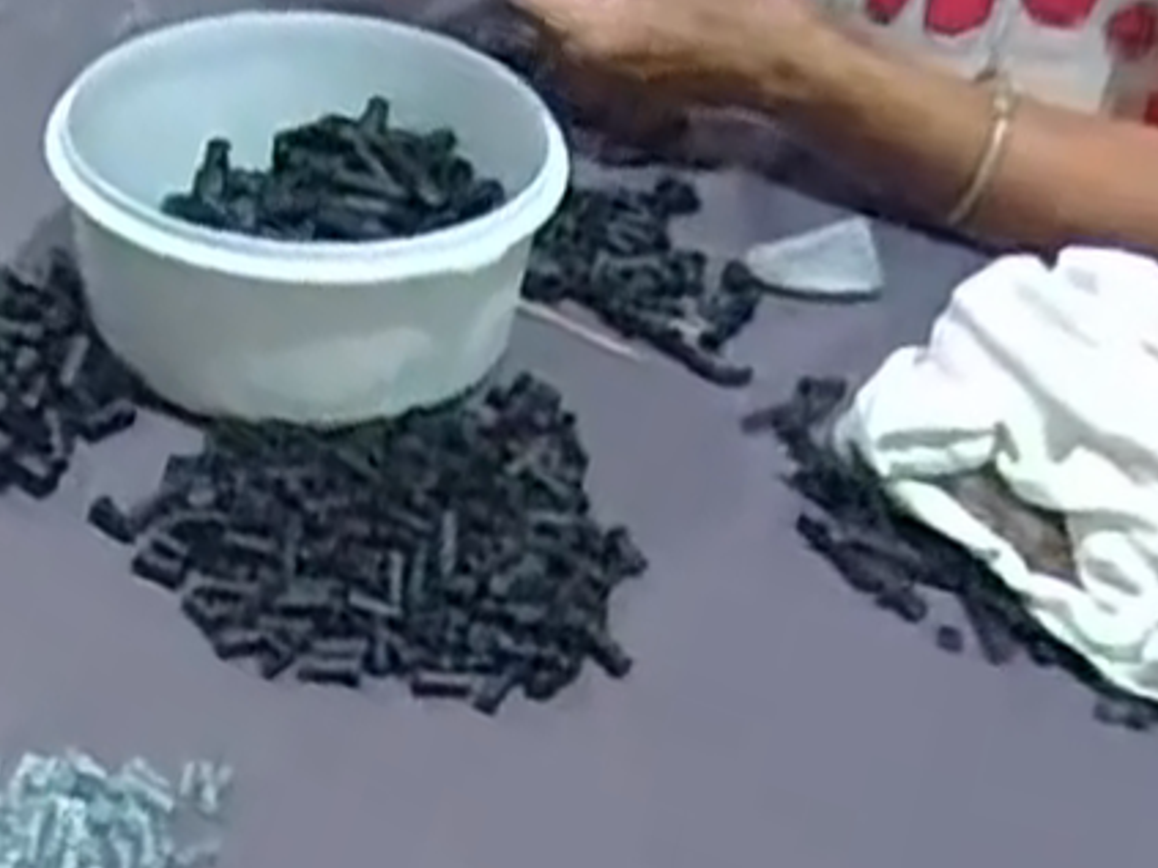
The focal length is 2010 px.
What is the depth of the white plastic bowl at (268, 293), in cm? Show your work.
Opposite edges: (46, 165), (569, 165)
Actual span ≈ 17.3 cm
Span in pixels = 569 − 46 = 523 px
Depth = focal length × actual span ÷ span in pixels = 2010 × 17.3 ÷ 523 = 66.5 cm
